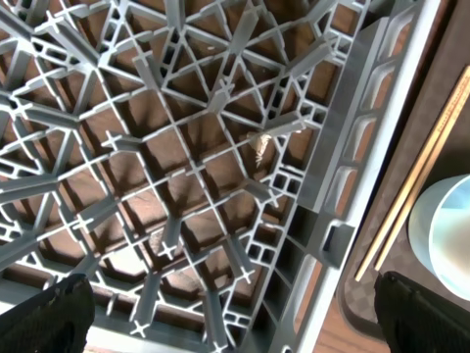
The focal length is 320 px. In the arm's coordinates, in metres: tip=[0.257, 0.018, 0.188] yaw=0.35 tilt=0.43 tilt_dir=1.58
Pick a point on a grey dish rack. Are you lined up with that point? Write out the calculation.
Grey dish rack: pixel (326, 187)
Going straight down, the gripper lands at: (197, 202)
Gap right in the picture ≈ 0.098 m
Gap up in the picture ≈ 0.018 m
Picture right, in the arm's axes = (cos(yaw), sin(yaw)) = (cos(0.35), sin(0.35)) = (0.939, 0.343)
Picture up, in the arm's axes = (-sin(yaw), cos(yaw)) = (-0.343, 0.939)
Move = gap right × picture right + gap up × picture up = 0.098 × (0.939, 0.343) + 0.018 × (-0.343, 0.939) = (0.086, 0.051) m
New position = tip + move = (0.257, 0.018) + (0.086, 0.051) = (0.343, 0.069) m
Distance to move = √(0.086² + 0.051²) = 0.100 m
Lined up (within 0.02 m)? 0.100 ≥ 0.02, so no
